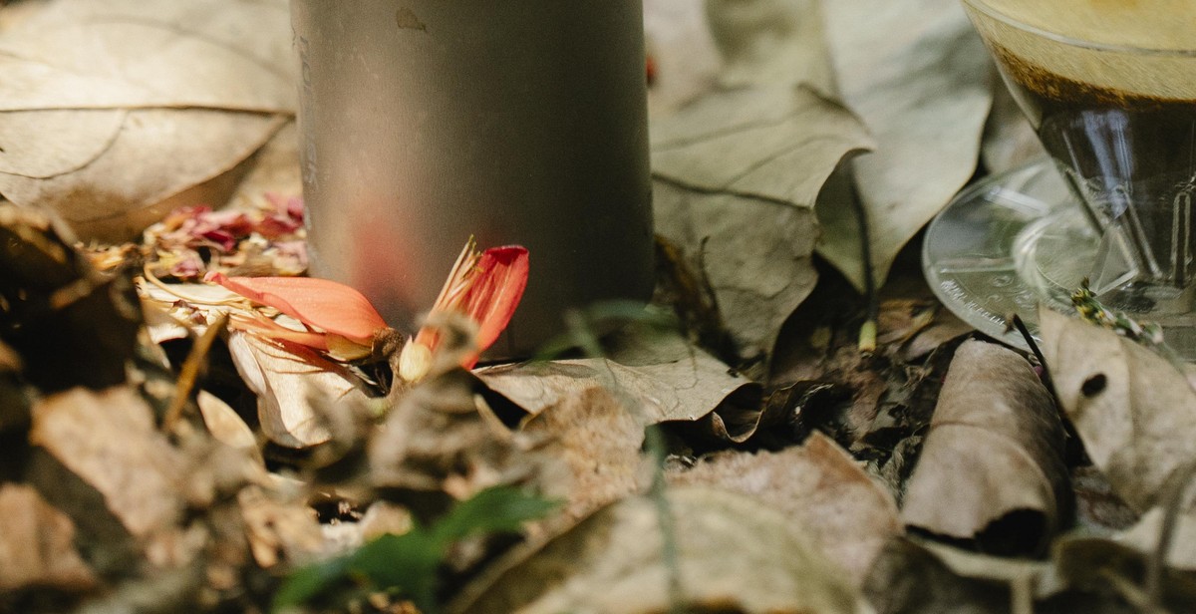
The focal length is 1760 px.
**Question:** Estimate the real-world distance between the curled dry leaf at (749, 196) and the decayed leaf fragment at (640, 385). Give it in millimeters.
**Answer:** 75 millimeters

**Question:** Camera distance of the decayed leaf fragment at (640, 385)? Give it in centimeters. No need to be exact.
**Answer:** 35 centimeters

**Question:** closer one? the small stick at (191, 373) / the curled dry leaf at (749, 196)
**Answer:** the small stick

